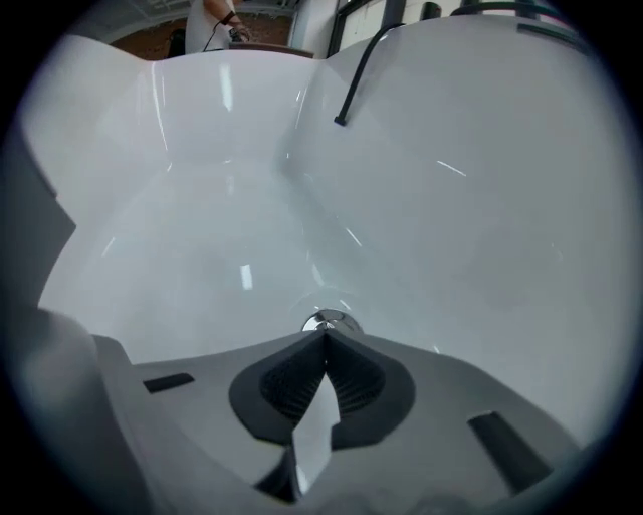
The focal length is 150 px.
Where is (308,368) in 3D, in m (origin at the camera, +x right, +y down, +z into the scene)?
(-0.008, 0.068, 0.078)

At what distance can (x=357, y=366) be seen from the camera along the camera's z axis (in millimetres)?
70

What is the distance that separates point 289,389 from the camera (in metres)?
0.066

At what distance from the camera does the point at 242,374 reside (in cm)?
5.0

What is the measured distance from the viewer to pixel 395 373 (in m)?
0.052

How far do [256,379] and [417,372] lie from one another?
6.8 centimetres

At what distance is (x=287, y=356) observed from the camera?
0.218 ft

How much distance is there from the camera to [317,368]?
0.284 ft

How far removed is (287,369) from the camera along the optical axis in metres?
0.064

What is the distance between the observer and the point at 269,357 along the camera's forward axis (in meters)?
0.065

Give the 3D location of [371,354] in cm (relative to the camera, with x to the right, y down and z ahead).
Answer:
(2.5, 5.1, 6.8)

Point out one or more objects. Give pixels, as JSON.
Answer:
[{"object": "small round chrome drain stopper", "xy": [329, 323]}, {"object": "glossy white bathtub", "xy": [472, 232]}]
